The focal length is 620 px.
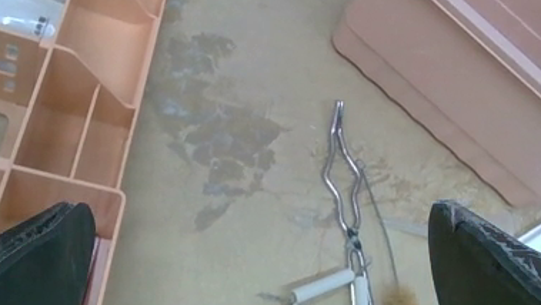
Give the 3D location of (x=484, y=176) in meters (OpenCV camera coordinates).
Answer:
(0.198, 0.021, 0.562)

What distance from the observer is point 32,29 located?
410mm

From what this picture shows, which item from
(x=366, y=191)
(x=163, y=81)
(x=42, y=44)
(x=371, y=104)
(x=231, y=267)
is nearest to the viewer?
(x=42, y=44)

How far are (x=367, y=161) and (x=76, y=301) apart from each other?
0.41 m

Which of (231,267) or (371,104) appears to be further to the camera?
(371,104)

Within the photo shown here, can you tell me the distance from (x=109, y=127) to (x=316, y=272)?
0.611 feet

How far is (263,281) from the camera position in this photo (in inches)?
17.67

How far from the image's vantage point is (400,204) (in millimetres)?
524

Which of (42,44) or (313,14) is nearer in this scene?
(42,44)

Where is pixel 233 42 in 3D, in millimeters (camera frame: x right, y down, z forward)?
(-32, -96, 526)

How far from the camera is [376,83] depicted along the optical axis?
563mm

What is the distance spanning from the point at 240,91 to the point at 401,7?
14.7 centimetres

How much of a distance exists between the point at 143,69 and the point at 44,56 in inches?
3.13

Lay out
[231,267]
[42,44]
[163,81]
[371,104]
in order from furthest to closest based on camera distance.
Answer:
[371,104], [163,81], [231,267], [42,44]

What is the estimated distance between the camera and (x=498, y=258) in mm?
103

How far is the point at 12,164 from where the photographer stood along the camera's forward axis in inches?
12.79

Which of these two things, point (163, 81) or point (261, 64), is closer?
point (163, 81)

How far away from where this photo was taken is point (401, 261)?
1.645 feet

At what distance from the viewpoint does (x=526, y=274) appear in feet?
0.31

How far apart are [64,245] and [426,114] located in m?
0.46

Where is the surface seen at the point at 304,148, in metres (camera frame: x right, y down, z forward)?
(0.029, -0.004, 0.509)

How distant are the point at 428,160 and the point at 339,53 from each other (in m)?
0.13

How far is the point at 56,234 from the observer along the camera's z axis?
12.6cm
